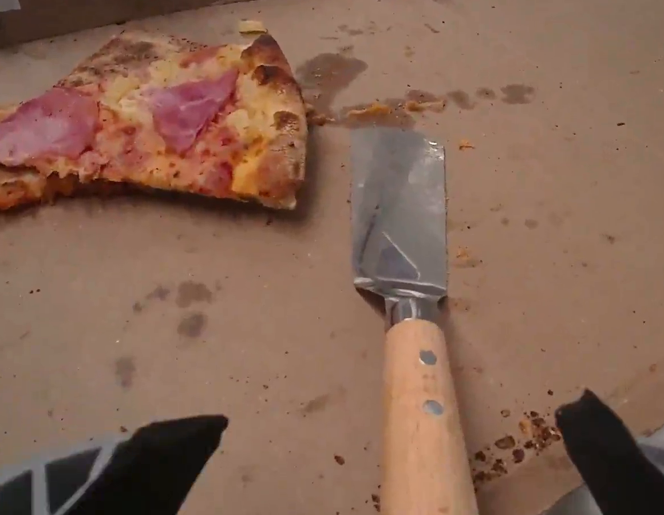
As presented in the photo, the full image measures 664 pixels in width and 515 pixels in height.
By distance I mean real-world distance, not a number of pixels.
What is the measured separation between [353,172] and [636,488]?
0.789 ft

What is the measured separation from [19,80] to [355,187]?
239 mm

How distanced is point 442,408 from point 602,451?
67 millimetres

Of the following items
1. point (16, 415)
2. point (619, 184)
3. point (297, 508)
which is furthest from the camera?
point (619, 184)

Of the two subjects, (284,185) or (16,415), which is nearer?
(16,415)

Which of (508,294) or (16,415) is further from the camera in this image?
(508,294)

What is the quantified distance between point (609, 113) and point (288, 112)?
0.228m

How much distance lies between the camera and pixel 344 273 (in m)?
0.251

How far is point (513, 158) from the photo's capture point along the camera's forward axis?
31.9 centimetres

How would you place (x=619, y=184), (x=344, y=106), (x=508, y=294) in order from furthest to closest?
(x=344, y=106) → (x=619, y=184) → (x=508, y=294)

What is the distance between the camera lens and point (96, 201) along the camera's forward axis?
27.9 centimetres

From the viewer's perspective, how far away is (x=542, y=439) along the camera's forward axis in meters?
0.196

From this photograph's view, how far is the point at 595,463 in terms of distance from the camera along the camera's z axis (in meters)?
0.088

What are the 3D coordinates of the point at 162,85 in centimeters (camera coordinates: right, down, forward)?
(-9.2, -9.3, 30.3)

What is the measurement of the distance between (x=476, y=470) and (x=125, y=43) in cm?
33.2

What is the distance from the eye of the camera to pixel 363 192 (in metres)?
0.289

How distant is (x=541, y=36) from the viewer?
441 millimetres

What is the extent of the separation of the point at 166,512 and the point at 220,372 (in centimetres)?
12.2

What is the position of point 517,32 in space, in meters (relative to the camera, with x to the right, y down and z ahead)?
(0.151, -0.188, 0.444)

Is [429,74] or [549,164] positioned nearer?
[549,164]

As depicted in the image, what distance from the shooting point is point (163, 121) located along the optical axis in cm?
28.4

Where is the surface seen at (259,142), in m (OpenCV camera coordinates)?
(-0.036, -0.056, 0.274)

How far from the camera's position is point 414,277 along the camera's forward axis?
246mm
